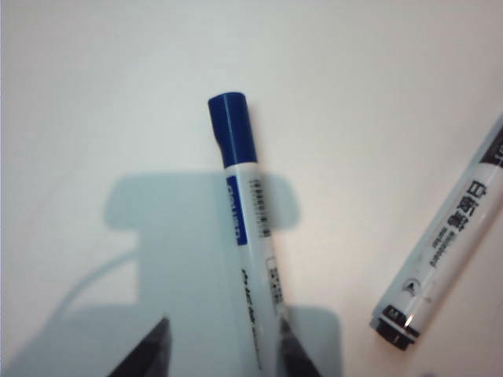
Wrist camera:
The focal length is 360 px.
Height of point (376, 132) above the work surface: 0.0 centimeters
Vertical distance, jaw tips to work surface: 5.9 centimeters
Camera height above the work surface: 15.7 centimeters
